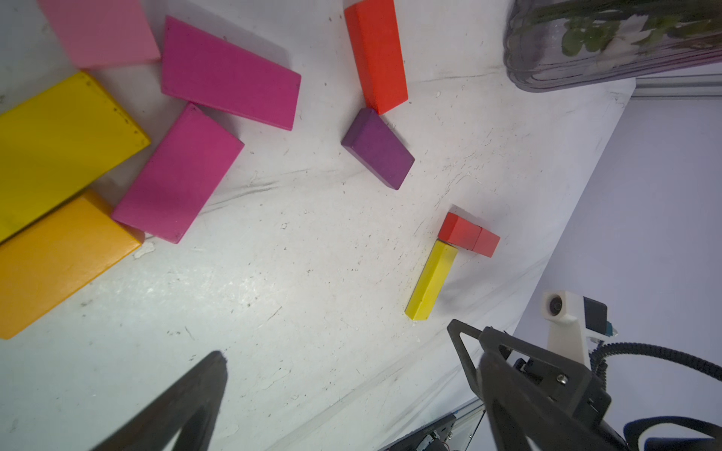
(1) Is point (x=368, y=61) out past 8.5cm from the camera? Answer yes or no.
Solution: Yes
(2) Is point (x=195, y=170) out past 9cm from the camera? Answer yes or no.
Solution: Yes
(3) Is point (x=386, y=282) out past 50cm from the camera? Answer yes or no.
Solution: No
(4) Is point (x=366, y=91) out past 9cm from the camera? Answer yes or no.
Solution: Yes
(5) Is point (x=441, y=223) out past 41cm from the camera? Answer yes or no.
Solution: No
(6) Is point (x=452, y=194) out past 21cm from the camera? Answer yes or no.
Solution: Yes
